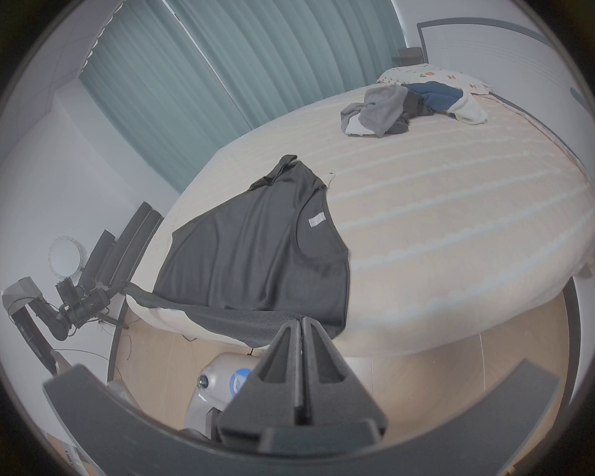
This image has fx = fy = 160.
Prompt: Please tell me the depth of the spot at 301,148 as seen from the camera. Use m.
Response: 0.511

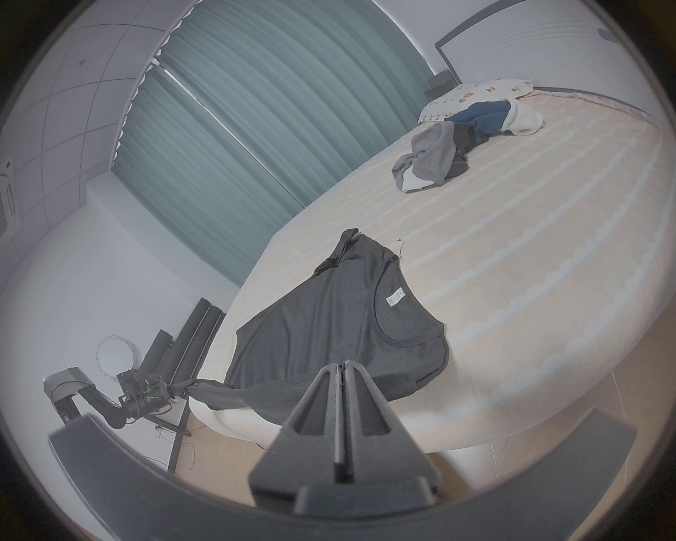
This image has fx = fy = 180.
Prompt: Please tell me the depth of the spot at 461,404 as seen from the camera. Use m.
Response: 0.137

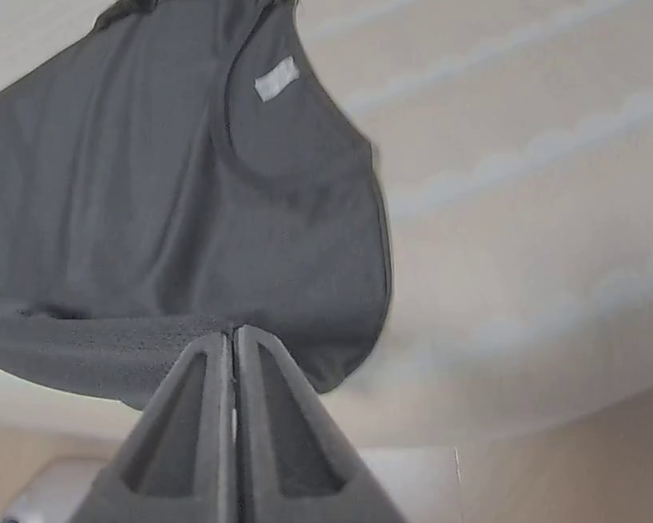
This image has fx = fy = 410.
Prompt: Please tell me the depth of the spot at 510,176 as seen from the camera. Use m.
Response: 0.205

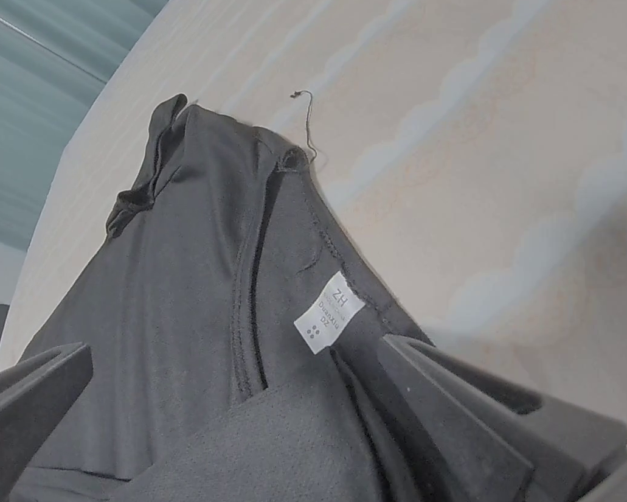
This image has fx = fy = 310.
Prompt: Please tell me the depth of the spot at 431,341 as seen from the camera. Use m.
Response: 0.112

